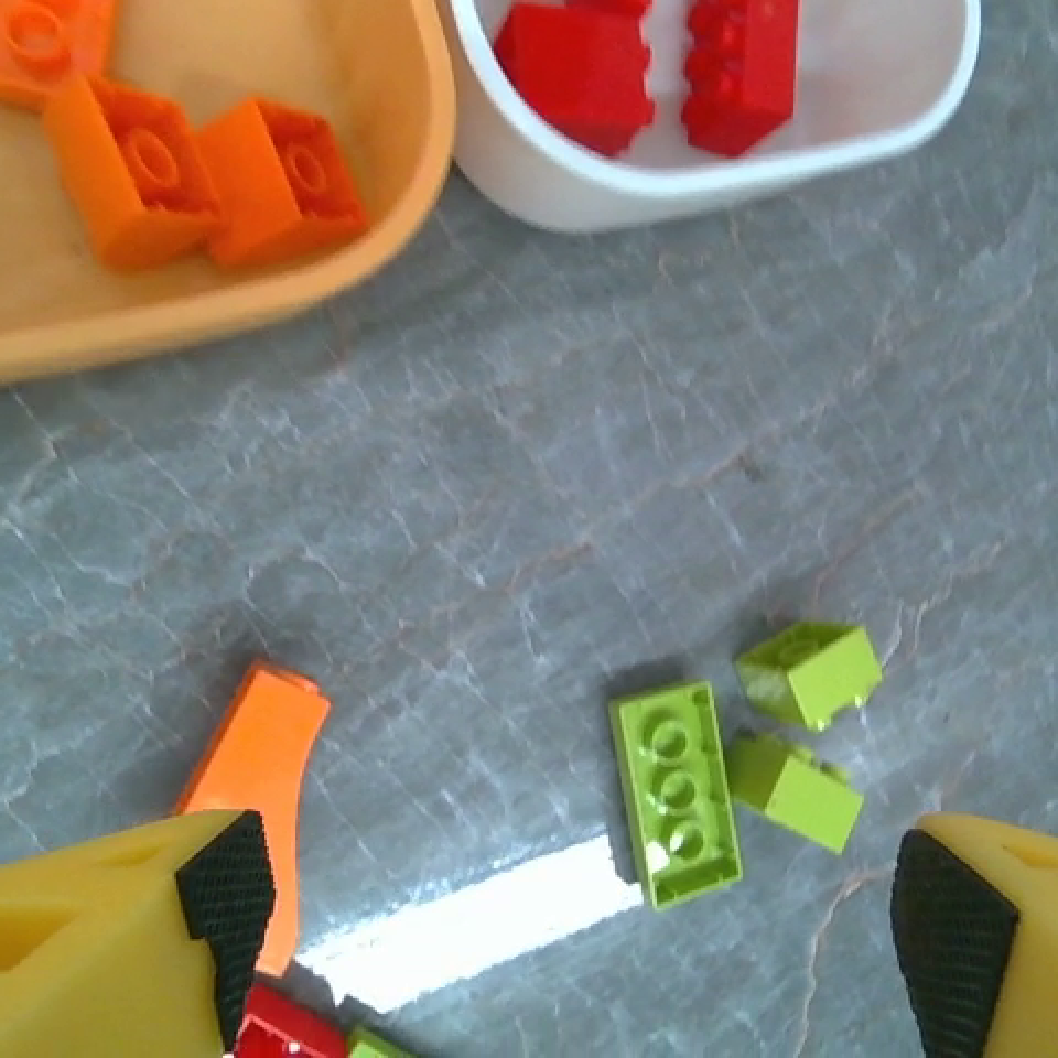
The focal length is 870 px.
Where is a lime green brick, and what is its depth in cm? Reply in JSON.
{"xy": [662, 728], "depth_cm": 26.5}
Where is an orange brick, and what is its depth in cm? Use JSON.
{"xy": [137, 186], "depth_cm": 19.7}
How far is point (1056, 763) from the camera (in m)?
0.34
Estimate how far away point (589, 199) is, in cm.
22.7
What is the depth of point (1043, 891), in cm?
7.1
